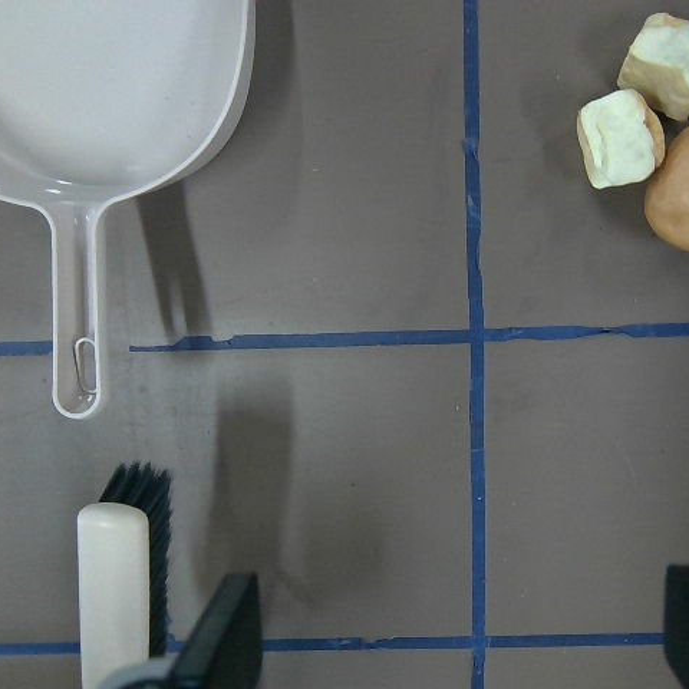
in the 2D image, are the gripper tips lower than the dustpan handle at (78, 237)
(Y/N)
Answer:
Y
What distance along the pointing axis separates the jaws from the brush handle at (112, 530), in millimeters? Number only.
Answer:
213
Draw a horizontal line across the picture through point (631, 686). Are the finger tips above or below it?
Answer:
above
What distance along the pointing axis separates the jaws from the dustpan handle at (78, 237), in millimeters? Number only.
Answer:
261
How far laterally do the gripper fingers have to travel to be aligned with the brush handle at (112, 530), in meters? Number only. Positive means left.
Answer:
0.181
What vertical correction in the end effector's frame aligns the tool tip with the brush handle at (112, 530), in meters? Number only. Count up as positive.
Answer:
-0.072
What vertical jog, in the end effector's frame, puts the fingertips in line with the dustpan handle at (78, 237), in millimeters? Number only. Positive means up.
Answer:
95
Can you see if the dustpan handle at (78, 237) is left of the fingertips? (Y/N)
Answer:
Y
